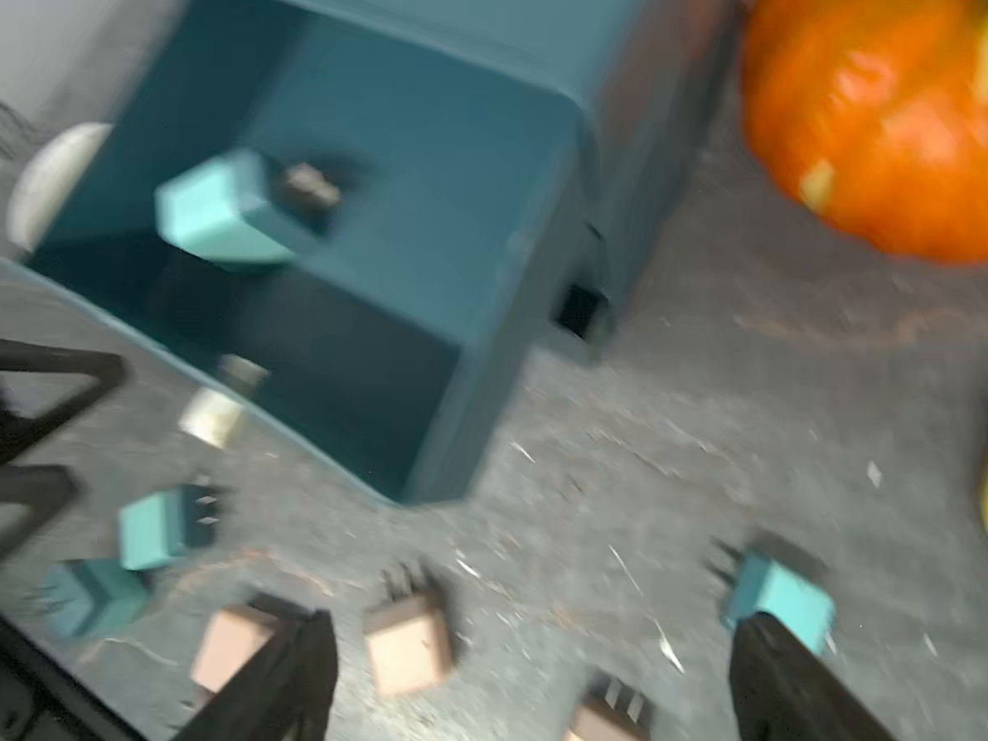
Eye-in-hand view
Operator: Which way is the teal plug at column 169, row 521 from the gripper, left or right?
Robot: left
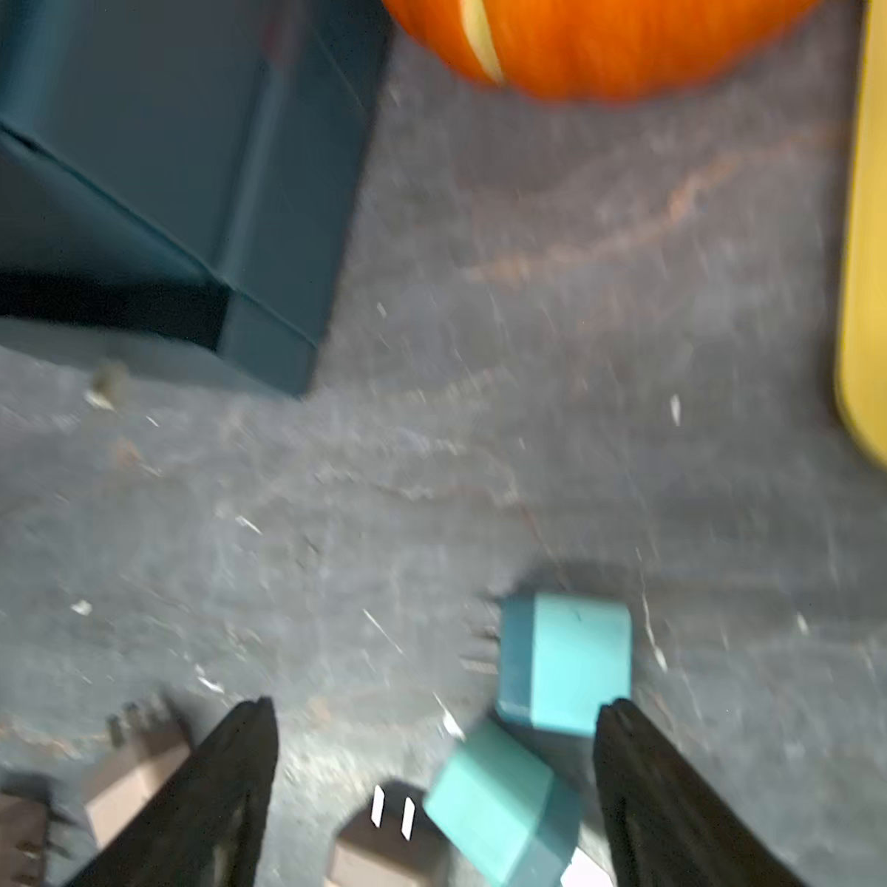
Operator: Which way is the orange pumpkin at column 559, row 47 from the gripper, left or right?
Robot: right
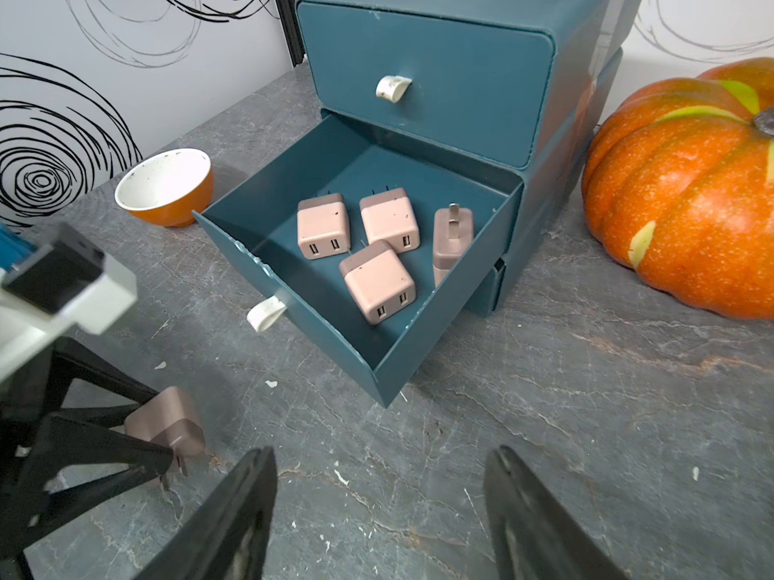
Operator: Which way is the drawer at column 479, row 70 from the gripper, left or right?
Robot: right
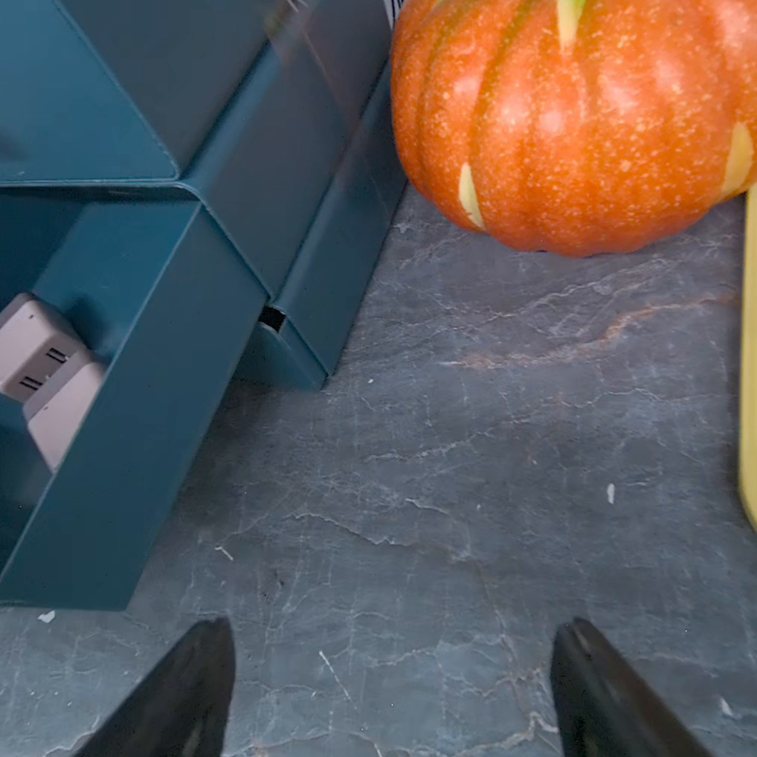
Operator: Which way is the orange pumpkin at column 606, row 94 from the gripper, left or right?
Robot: right
